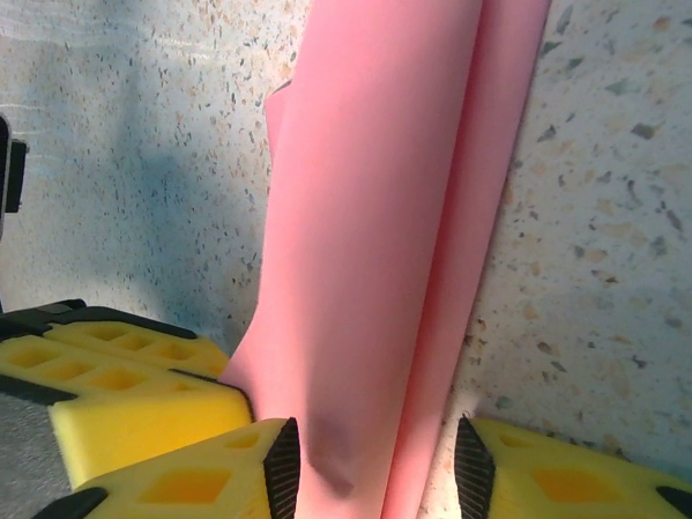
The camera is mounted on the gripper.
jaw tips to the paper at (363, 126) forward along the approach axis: 1 centimeter.
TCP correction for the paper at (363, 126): Left: 0 centimeters, up: 6 centimeters.
